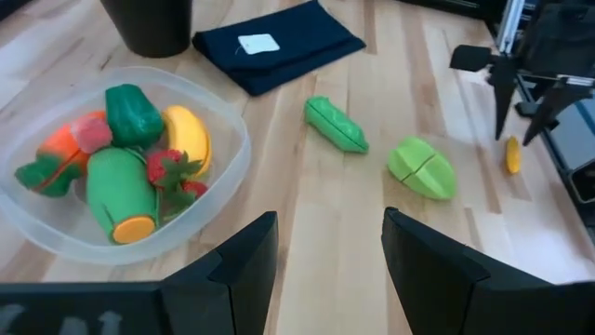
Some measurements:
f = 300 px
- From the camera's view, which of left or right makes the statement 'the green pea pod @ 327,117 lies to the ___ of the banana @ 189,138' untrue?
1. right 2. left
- 2.
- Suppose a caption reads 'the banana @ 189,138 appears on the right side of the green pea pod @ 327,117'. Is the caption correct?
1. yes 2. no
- 2.
